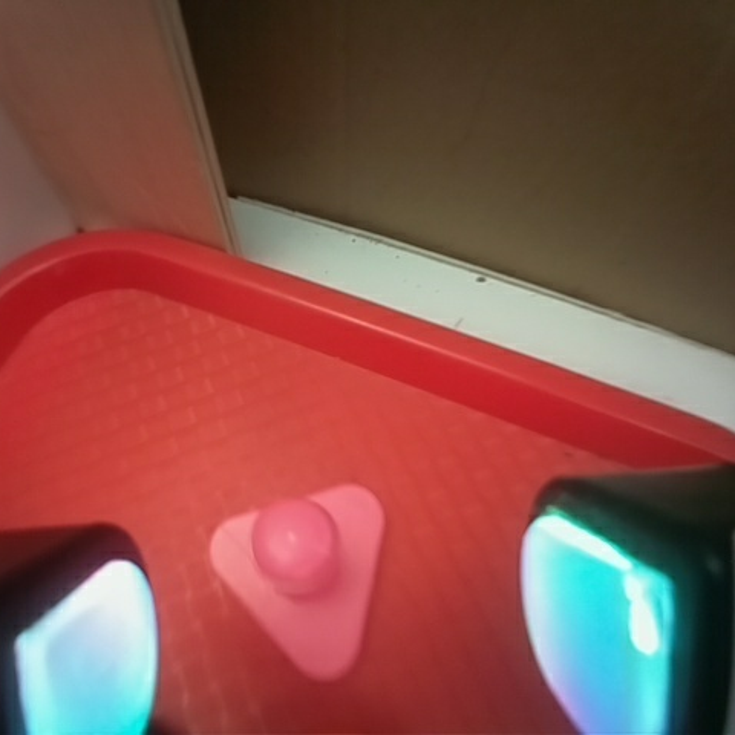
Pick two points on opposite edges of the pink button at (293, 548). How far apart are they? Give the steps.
Actual size: about 1.7 cm
Endpoints: (253, 551), (337, 545)
Size in pixels = sqrt((337 - 253)^2 + (551 - 545)^2) = 84 px
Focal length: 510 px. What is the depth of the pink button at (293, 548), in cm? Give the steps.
Distance from the camera = focal length * actual size / size in pixels = 510 * 1.7 / 84 = 10.3 cm
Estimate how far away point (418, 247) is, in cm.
20.4
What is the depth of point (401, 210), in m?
0.194
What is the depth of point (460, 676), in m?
0.137
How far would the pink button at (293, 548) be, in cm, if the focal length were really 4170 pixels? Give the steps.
Distance from the camera = focal length * actual size / size in pixels = 4170 * 1.7 / 84 = 84.4 cm
